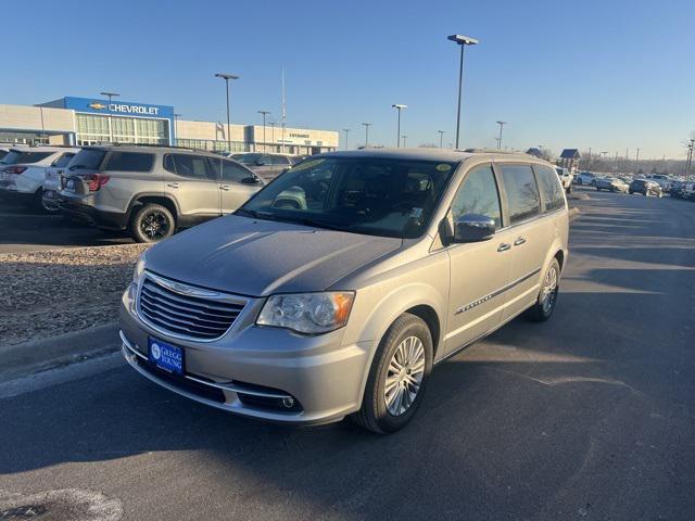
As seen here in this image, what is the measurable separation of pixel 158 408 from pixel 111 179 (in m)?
6.59

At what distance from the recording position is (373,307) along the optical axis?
3078mm

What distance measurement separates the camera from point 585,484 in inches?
120

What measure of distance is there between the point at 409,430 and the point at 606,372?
85.3 inches

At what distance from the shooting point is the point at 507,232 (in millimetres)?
4594

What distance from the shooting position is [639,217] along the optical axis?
67.7ft

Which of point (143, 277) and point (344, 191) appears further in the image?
point (344, 191)

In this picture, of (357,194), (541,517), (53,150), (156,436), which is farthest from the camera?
(53,150)

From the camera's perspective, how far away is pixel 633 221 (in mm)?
18719

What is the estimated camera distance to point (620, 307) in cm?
690

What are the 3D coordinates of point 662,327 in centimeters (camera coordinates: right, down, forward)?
(360, 76, 613)

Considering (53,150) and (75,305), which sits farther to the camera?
(53,150)

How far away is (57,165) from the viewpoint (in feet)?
42.7

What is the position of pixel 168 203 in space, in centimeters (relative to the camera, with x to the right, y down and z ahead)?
(-328, -105, 986)

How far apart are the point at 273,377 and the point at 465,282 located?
172 centimetres

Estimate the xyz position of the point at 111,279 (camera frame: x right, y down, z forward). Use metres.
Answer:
(-2.90, 0.23, 6.61)

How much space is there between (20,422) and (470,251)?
10.6 feet

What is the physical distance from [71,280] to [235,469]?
4.45 meters

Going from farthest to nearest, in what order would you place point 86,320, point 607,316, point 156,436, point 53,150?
point 53,150
point 607,316
point 86,320
point 156,436

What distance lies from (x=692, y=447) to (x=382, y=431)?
2.02m

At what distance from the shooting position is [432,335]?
374cm

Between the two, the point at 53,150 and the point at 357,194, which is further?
the point at 53,150

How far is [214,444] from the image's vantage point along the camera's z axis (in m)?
3.29
